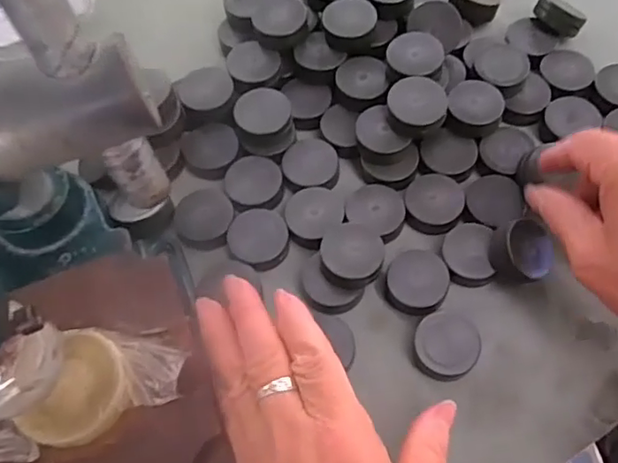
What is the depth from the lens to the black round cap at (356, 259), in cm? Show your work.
Edge pixels: (352, 223), (352, 289)
Actual size across the line of sight ~ 3.5 cm
Size in the image = 289 - 223 = 66 px
Focal length ~ 580 px
Depth = focal length * actual size / size in the image = 580 * 3.5 / 66 = 30.8 cm
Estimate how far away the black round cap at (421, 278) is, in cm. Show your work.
Edge pixels: (417, 249), (417, 315)
Actual size across the line of sight ~ 3.5 cm
Size in the image = 315 - 249 = 66 px
Depth = focal length * actual size / size in the image = 580 * 3.5 / 66 = 30.8 cm
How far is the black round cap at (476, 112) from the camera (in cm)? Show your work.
Edge pixels: (476, 79), (476, 138)
Actual size across the line of sight ~ 3.4 cm
Size in the image = 138 - 79 = 59 px
Depth = focal length * actual size / size in the image = 580 * 3.4 / 59 = 33.4 cm
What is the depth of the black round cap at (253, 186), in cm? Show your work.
Edge pixels: (223, 182), (283, 182)
Actual size across the line of sight ~ 3.4 cm
Size in the image = 283 - 223 = 60 px
Depth = focal length * actual size / size in the image = 580 * 3.4 / 60 = 32.9 cm
